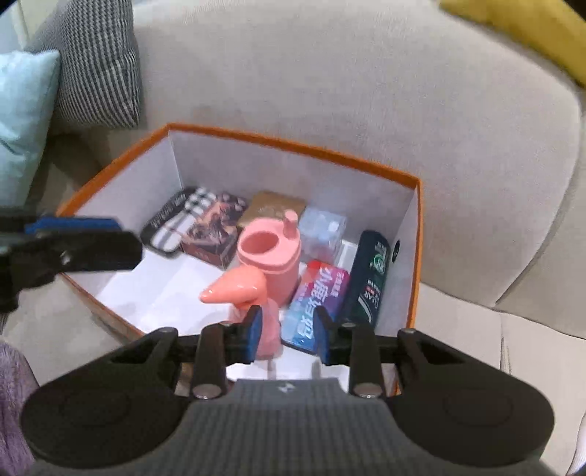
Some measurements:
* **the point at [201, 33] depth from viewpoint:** 23 cm
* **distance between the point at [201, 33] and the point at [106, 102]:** 15 cm
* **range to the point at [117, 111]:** 27 cm
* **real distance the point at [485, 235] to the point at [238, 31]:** 34 cm
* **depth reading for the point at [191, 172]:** 33 cm
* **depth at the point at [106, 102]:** 26 cm
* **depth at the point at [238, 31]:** 22 cm
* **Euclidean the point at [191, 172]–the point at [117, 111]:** 14 cm
